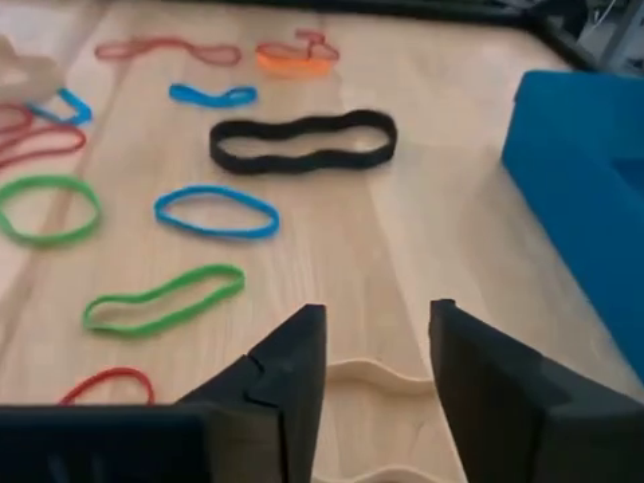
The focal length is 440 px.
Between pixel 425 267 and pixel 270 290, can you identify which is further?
pixel 425 267

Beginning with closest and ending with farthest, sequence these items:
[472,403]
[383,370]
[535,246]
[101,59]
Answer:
[472,403], [383,370], [535,246], [101,59]

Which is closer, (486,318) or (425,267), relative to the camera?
(486,318)

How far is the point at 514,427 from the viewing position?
63 millimetres

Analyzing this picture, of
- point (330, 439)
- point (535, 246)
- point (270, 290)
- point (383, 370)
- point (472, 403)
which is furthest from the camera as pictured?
point (535, 246)

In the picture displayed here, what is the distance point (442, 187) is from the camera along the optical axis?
31.8cm

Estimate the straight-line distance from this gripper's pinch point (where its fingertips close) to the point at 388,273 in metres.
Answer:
0.147

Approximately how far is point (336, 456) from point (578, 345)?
148 mm

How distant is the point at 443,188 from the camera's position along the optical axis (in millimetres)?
317

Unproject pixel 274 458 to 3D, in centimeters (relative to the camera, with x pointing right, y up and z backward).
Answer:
(-0.6, -2.9, -5.8)

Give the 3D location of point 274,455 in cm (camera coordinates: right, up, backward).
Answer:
(-0.6, -2.8, -5.8)

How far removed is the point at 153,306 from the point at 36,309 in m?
0.054

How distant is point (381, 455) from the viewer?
18.2cm

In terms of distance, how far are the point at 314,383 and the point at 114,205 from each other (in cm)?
22.6

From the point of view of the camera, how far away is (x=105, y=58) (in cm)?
40.2

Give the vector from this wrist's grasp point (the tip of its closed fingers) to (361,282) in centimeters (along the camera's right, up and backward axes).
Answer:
(0.9, -0.4, -13.8)

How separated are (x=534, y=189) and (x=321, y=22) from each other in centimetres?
35.6

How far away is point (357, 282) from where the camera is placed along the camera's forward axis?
0.806ft

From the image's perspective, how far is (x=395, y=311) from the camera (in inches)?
9.20

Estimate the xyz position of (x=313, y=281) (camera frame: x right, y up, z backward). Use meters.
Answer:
(-0.005, -0.022, -0.242)

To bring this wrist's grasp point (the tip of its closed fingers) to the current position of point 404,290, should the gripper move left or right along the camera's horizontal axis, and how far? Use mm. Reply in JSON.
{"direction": "right", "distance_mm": 33}

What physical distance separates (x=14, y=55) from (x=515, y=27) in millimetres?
601

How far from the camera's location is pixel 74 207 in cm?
26.3

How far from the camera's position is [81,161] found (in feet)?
0.965

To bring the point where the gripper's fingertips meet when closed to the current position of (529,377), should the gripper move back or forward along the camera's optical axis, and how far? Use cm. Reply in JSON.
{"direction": "back", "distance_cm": 4.4}

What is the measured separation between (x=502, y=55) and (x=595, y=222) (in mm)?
360

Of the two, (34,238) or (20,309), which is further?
(34,238)
